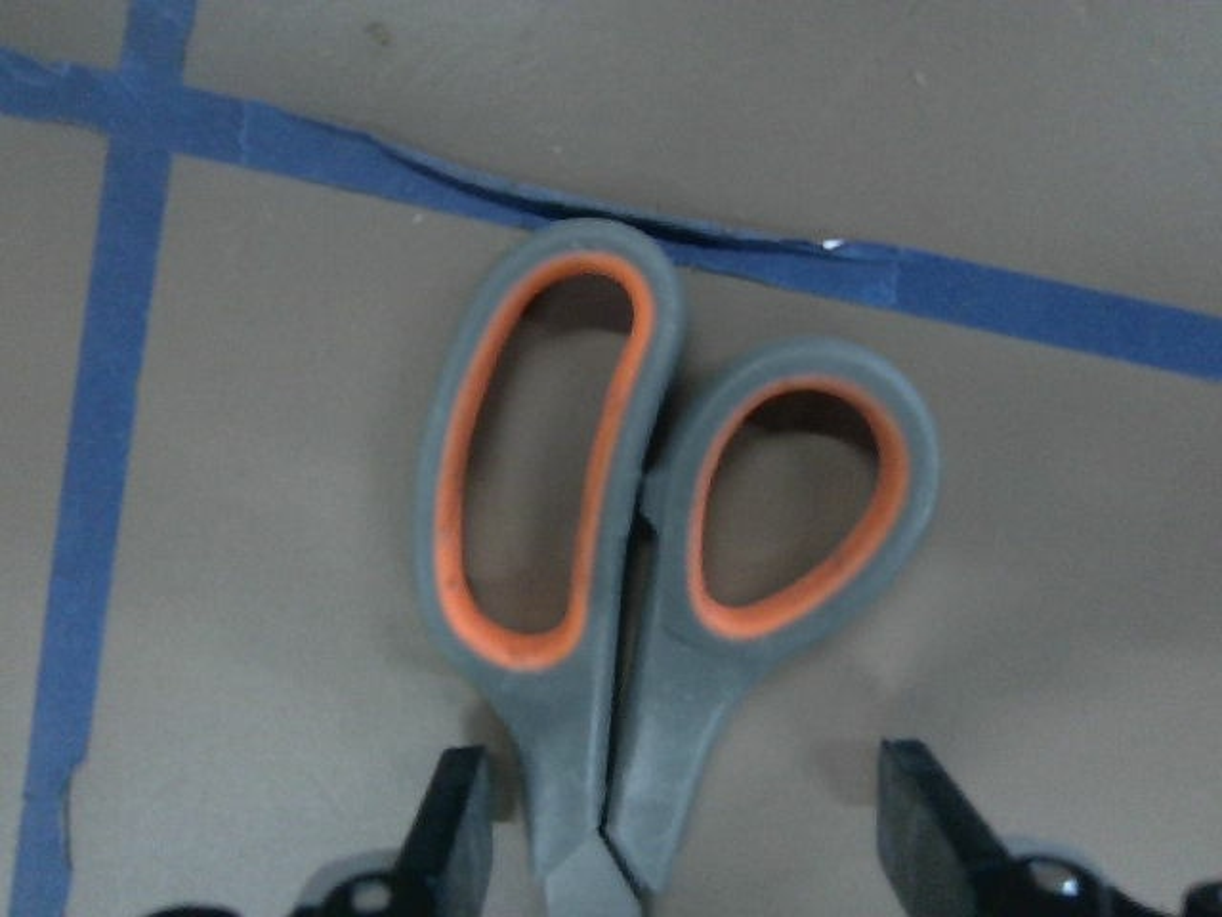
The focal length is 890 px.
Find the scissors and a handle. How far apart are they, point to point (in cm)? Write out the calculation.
Scissors: at (604, 812), depth ≈ 14.7 cm
Handle: at (548, 679), depth ≈ 14.0 cm
Gap in the image plane ≈ 2.5 cm
Depth gap = 14.7 - 14.0 = 0.7 cm
Straight-line distance = √(gap in the image plane² + depth gap²) = √(2.5² + 0.7²) = 2.6 cm
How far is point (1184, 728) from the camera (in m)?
0.15
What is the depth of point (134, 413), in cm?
14.2
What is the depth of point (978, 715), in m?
0.15
